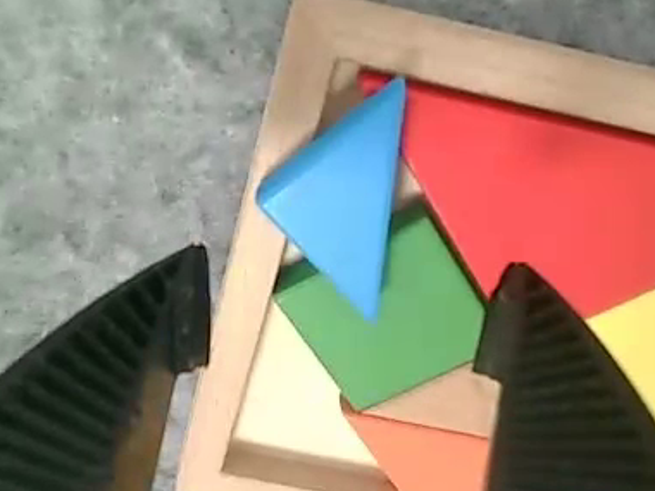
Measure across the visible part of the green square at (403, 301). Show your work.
Physical size ≈ 3.6 cm
Edge pixels: (310, 348), (466, 270)
Apparent size = √((466 − 310)² + (348 − 270)²) = 174 px
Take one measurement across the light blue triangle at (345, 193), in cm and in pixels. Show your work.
Physical size ≈ 2.5 cm
Edge pixels: (263, 181), (394, 201)
Apparent size = √((394 − 263)² + (201 − 181)²) = 133 px
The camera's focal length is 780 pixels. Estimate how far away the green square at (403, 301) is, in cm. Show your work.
Depth = focal length × physical size / apparent size = 780 × 3.6 / 174 = 16.1 cm
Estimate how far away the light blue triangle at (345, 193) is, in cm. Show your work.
Depth = focal length × physical size / apparent size = 780 × 2.5 / 133 = 14.7 cm
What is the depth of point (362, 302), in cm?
15.3
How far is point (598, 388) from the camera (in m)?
0.097
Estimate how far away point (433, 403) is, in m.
0.171
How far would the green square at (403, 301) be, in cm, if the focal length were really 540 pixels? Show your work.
Depth = focal length × physical size / apparent size = 540 × 3.6 / 174 = 11.2 cm
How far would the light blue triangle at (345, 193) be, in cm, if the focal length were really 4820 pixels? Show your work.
Depth = focal length × physical size / apparent size = 4820 × 2.5 / 133 = 90.6 cm
